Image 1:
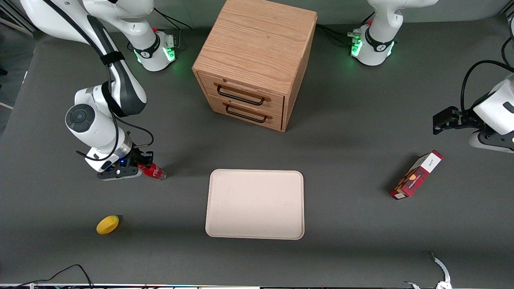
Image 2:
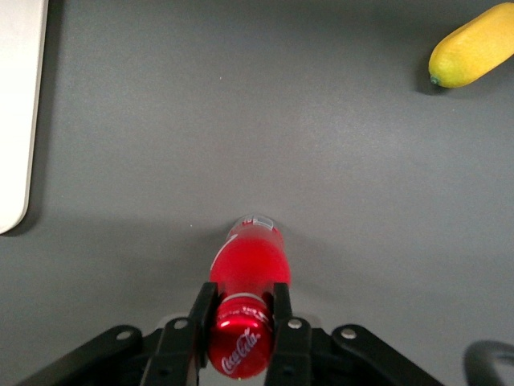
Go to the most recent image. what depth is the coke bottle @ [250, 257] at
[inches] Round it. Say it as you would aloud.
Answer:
Seven inches
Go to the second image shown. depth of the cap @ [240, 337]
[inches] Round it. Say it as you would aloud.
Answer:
Five inches
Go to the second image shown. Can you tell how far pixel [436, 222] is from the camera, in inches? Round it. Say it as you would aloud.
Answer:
Twelve inches
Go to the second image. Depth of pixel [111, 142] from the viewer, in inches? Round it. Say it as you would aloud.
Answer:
Eleven inches
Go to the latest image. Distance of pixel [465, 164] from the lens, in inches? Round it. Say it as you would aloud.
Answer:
Twelve inches
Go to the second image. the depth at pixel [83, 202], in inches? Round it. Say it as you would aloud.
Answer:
Twelve inches
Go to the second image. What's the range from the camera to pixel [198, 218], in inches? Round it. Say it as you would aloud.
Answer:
Twelve inches
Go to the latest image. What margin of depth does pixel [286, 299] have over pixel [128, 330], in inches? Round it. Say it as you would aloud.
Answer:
One inch
